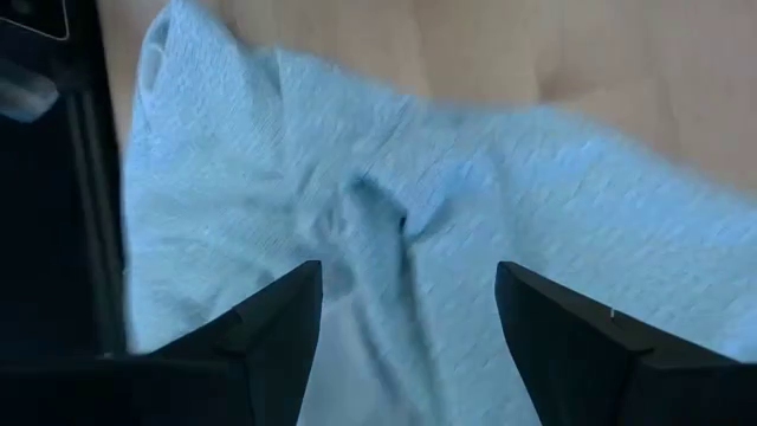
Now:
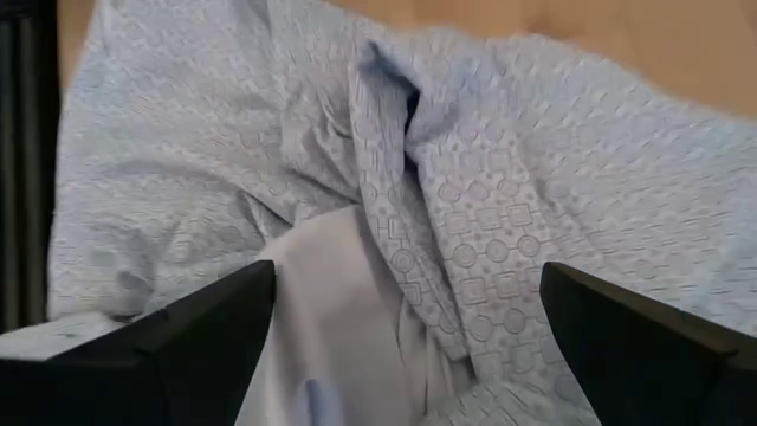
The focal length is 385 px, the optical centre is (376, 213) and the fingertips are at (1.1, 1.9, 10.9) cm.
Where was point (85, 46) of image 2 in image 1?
[132, 123]
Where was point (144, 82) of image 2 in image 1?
[183, 152]
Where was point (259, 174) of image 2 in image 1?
[278, 256]
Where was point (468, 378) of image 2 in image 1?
out of view
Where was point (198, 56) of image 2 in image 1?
[222, 131]
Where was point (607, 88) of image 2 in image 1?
[614, 171]
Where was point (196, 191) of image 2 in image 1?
[229, 268]
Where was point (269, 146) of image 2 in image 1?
[285, 226]
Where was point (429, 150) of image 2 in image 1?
[422, 251]
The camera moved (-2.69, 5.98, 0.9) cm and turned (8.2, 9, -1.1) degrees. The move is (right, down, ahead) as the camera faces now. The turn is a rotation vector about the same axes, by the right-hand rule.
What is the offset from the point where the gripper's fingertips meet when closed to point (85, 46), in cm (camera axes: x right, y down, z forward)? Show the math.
Match in image 1: (132, 123)
Lens distortion: small
With the camera's turn undone = (132, 123) rotated by (-8.2, -9, 1.1) degrees = (47, 167)
Disparity in y = 167 - 46 = 121 px
Pixels from centre = 167 - 213 = -46 px
Depth = (focal length * move down - pixels from centre * move ahead) / disparity = (385 * 5.98 - (-46) * 0.9) / 121 = (2302.3 - (-41.4)) / 121 = 2343.7 / 121 = 19.4 cm
Right of the camera ≈ -14.9 cm
Down from the camera ≈ -8.5 cm
From the fingertips = (right, down, depth) - fingertips = (-14.9, -8.5, 19.4) - (1.1, 1.9, 10.9) = (-16.0, -10.4, 8.5) cm
Between the fingers? no
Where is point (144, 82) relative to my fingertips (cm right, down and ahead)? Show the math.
Match in image 1: (183, 152)
Lens distortion: small
With the camera's turn undone = (183, 152) rotated by (-8.2, -9, 1.1) degrees = (104, 200)
Disparity in y = 200 - 82 = 118 px
Pixels from centre = 200 - 213 = -13 px
Depth = (focal length * move down - pixels from centre * move ahead) / disparity = (385 * 5.98 - (-13) * 0.9) / 118 = (2302.3 - (-11.7)) / 118 = 2314 / 118 = 19.6 cm
Right of the camera ≈ -12.0 cm
Down from the camera ≈ -6.8 cm
From the fingertips = (right, down, depth) - fingertips = (-12.0, -6.8, 19.6) - (1.1, 1.9, 10.9) = (-13.1, -8.7, 8.7) cm
Between the fingers? no
